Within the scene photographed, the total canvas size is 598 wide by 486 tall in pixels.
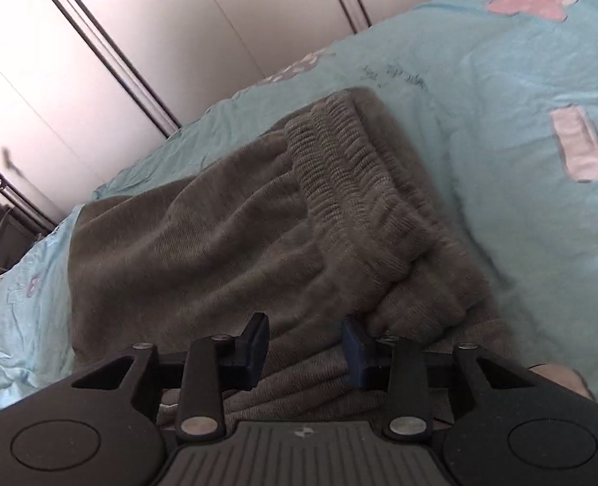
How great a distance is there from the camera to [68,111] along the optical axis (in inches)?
43.78

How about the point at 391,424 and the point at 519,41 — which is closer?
the point at 391,424

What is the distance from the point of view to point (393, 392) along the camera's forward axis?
68mm

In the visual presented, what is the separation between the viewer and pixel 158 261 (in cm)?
23.9

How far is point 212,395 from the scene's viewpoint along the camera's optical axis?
0.224 ft

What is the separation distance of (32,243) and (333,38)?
62.31 inches

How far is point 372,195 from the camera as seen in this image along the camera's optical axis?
162 millimetres

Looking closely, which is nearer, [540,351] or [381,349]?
[381,349]

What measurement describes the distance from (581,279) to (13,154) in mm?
1794

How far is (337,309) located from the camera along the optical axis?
0.157m

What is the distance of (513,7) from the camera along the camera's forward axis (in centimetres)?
32.3

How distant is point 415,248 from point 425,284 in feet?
0.051

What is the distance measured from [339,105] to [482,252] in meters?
0.124

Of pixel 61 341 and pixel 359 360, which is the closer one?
pixel 359 360

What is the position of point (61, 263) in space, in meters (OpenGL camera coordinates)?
(-0.382, -0.034, -0.473)

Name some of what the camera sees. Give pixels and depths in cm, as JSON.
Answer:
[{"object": "pants", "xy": [214, 241], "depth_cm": 22.9}]

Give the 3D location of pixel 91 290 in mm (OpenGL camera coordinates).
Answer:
(-156, -36, -231)

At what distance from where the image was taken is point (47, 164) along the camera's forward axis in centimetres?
123.8
